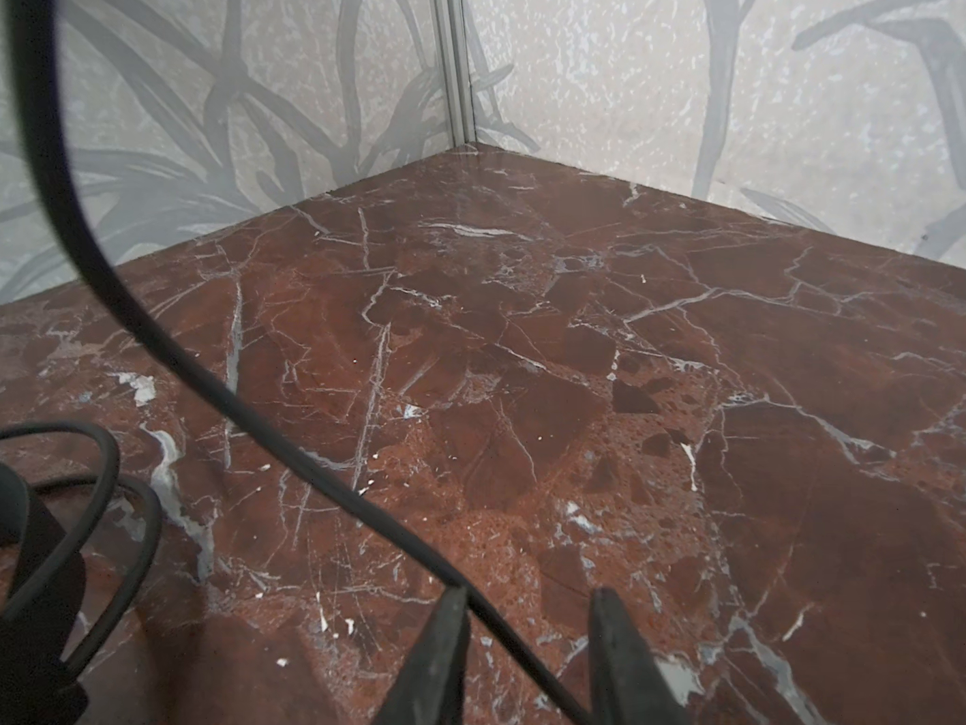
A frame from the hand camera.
<question>What forward distance along the gripper's pointing direction separates the fingertips from the marble at (859, 454)? Reply in plain English.</question>
<answer>It's 11.7 cm.</answer>
<question>Which way to the marble at (859, 454) from the tool tip, left or right? Reply in plain English.</question>
<answer>Confirmed: right.</answer>
